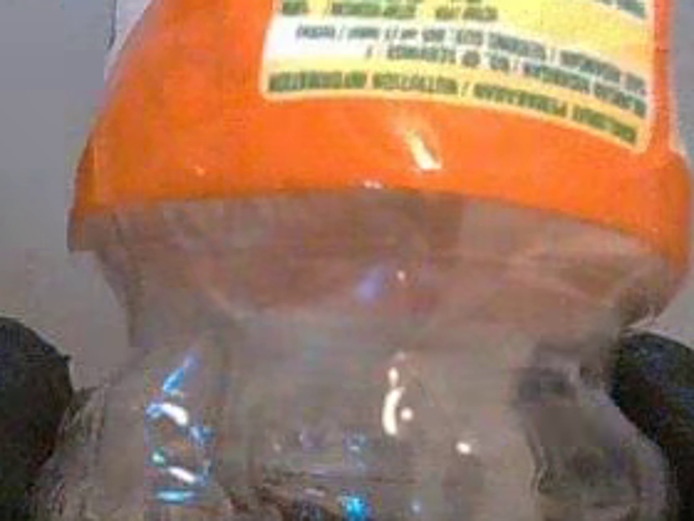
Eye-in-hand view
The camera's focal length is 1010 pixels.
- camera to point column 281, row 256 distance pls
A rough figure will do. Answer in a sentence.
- The range from the camera to point column 281, row 256 is 7 cm.
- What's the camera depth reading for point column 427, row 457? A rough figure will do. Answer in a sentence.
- Relative to the camera, point column 427, row 457 sits at a depth of 7 cm.
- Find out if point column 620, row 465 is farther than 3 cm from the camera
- Yes
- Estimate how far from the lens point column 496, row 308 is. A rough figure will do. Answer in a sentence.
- The camera is separated from point column 496, row 308 by 7 cm.
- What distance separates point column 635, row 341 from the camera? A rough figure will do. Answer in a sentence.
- Point column 635, row 341 lies at roughly 9 cm from the camera.
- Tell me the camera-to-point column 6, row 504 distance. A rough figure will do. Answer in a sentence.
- Point column 6, row 504 sits 7 cm from the camera.
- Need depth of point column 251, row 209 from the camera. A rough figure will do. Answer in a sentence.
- The camera is separated from point column 251, row 209 by 7 cm.
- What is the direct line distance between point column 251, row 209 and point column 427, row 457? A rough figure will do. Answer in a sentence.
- A straight line from point column 251, row 209 to point column 427, row 457 would be 2 cm long.
